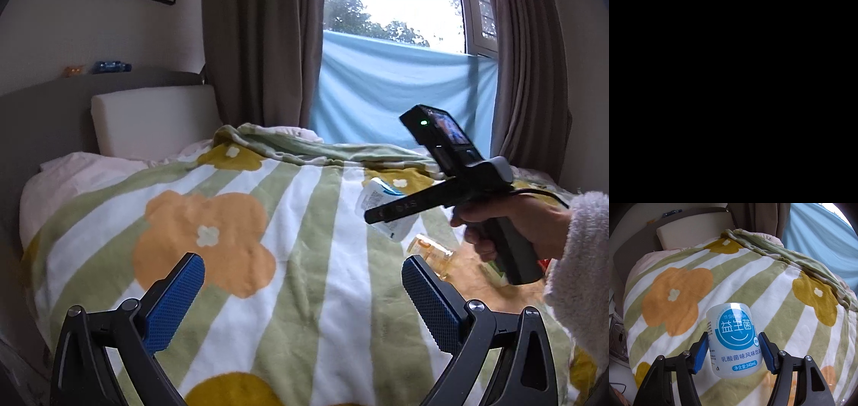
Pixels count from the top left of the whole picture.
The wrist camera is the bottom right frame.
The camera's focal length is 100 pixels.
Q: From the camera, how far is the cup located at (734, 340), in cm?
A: Approximately 8.9 centimeters
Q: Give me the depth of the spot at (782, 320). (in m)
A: Approximately 0.235 meters
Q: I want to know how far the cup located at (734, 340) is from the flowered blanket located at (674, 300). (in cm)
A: Approximately 27.8 centimeters
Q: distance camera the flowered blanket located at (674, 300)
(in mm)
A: Approximately 274 millimeters
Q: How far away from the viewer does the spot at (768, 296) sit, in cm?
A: Approximately 27.8 centimeters
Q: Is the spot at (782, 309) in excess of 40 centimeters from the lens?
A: No
